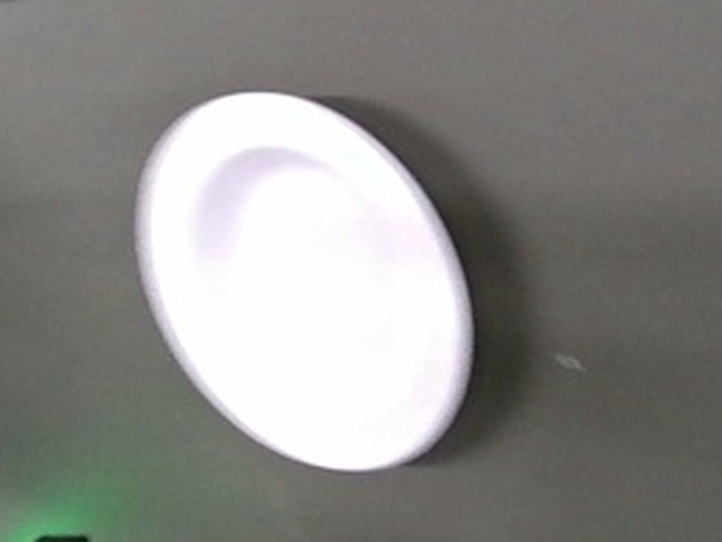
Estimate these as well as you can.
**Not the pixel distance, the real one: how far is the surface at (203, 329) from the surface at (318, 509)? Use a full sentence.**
From the surface at (203, 329) to the surface at (318, 509) it is 14.2 centimetres.

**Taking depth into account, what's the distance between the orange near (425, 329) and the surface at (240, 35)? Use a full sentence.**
I can't find the orange in this picture.

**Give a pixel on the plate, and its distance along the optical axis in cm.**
(304, 279), 63.3 centimetres

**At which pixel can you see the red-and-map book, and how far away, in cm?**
The camera can't see the red-and-map book from here.

